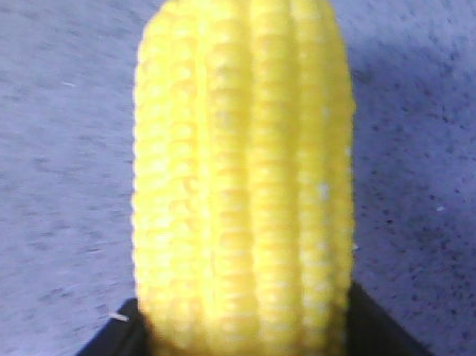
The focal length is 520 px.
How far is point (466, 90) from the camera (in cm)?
23.6
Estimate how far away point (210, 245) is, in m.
0.098
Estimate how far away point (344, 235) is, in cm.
10.7
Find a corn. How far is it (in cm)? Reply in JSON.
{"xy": [243, 220], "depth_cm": 9.8}
